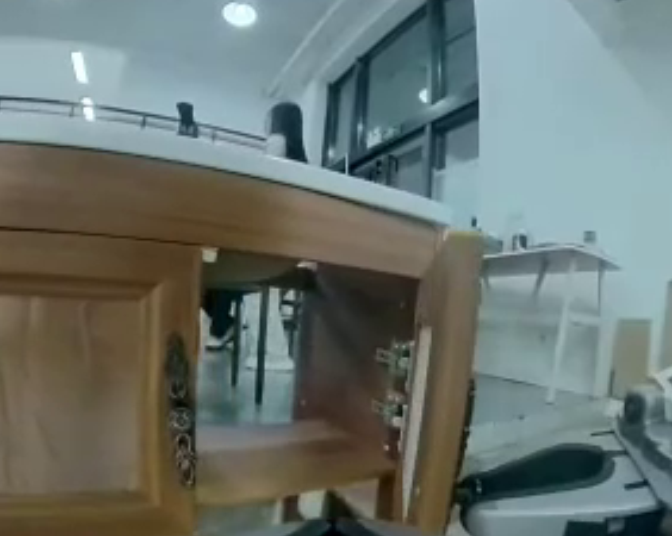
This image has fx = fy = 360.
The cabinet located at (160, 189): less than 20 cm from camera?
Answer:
No
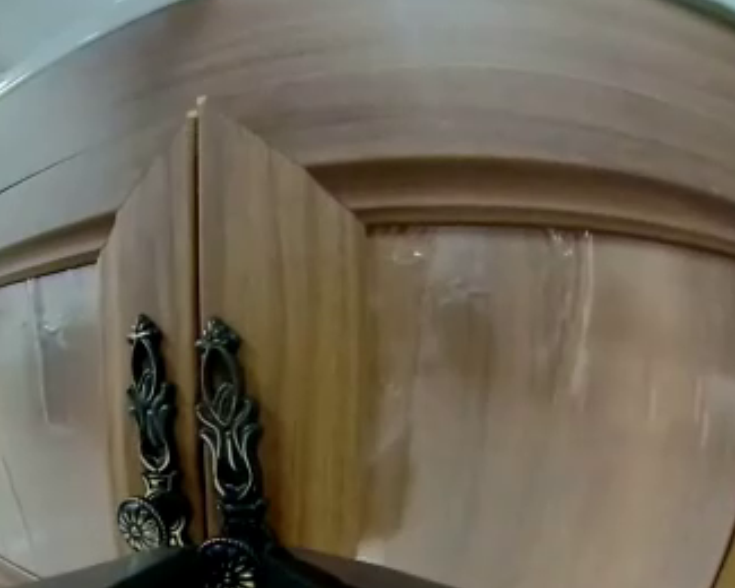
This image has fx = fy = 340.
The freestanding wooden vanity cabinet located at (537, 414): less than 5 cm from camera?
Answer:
No
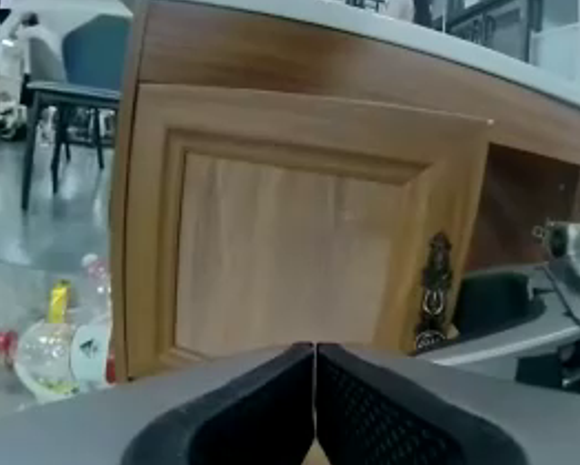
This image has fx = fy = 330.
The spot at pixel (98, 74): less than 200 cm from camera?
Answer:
Yes
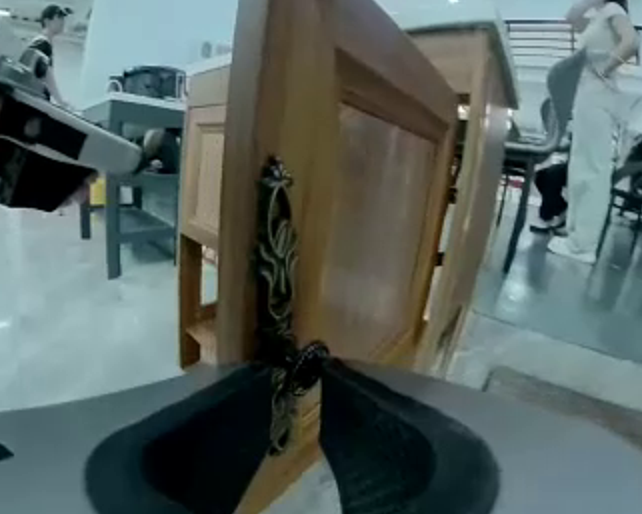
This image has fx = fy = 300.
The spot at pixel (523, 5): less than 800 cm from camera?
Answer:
Yes
